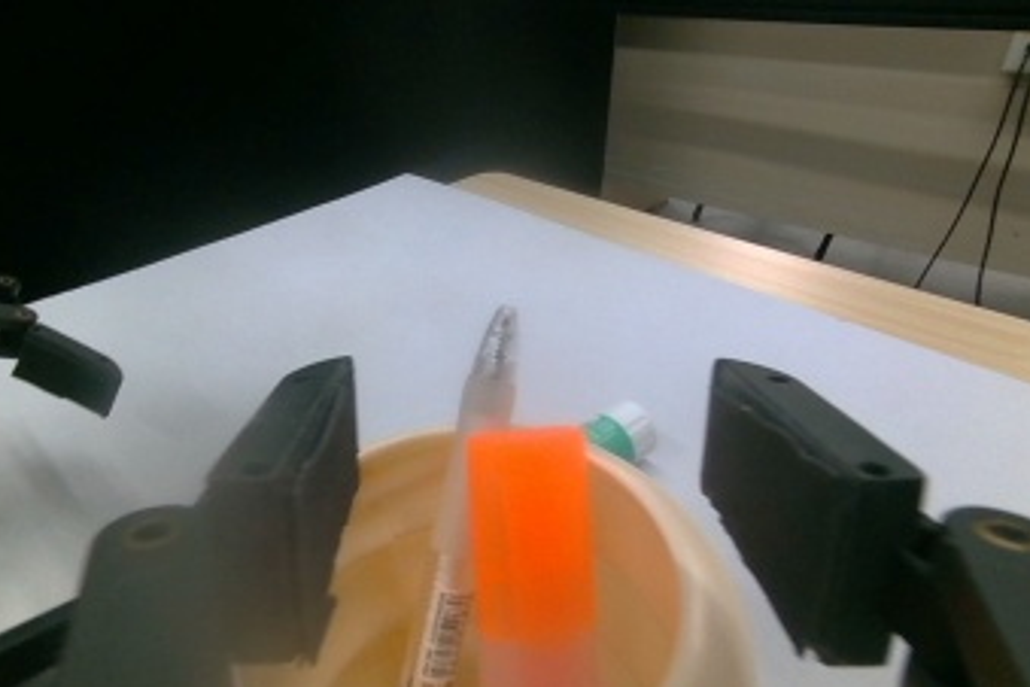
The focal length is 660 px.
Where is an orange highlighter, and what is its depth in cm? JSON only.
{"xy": [530, 493], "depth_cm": 12.5}
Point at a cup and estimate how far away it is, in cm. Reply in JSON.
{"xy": [676, 673], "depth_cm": 10.0}
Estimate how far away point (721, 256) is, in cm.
47.2
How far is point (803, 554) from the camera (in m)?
0.073
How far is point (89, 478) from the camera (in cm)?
29.4
